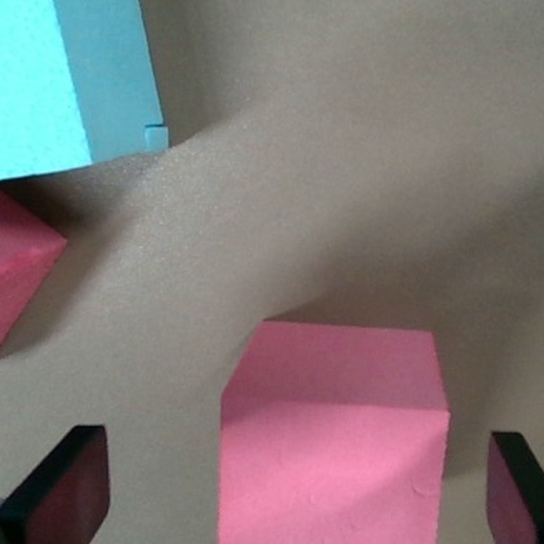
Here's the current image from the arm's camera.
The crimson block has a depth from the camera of 17.0 centimeters.
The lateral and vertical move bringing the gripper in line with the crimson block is 0.8 centimeters right and 0.7 centimeters down.
